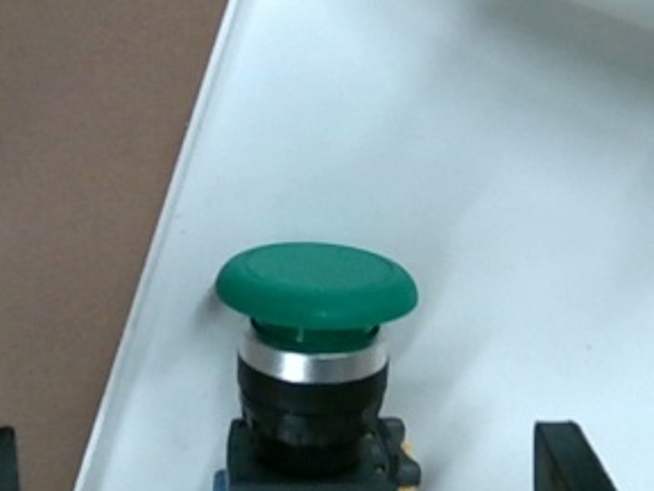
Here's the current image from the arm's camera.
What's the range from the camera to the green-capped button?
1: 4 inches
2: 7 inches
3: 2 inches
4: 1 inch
2
